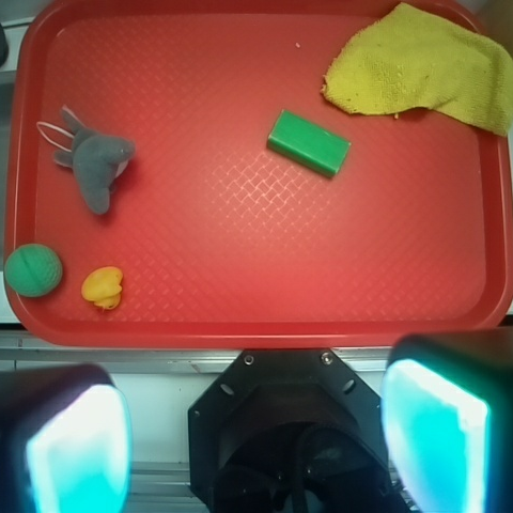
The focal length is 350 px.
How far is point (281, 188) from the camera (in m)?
0.291
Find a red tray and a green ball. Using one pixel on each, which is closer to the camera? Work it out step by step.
Red tray: at (255, 321), depth ≈ 28.4 cm
Green ball: at (33, 268), depth ≈ 25.0 cm
Compare the depths: 25.0 < 28.4
Closer to the camera: green ball
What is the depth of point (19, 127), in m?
0.278
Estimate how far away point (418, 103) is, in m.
0.290
